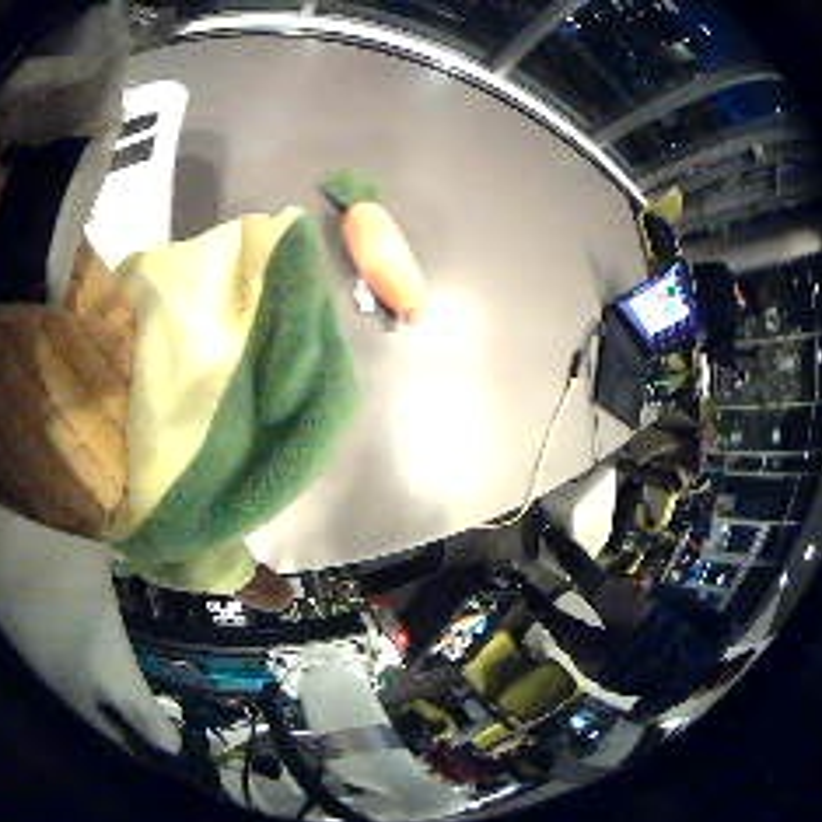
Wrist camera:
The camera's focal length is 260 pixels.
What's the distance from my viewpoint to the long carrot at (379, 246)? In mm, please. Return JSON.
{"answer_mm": 275}
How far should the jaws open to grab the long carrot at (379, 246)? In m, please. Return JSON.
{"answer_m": 0.063}
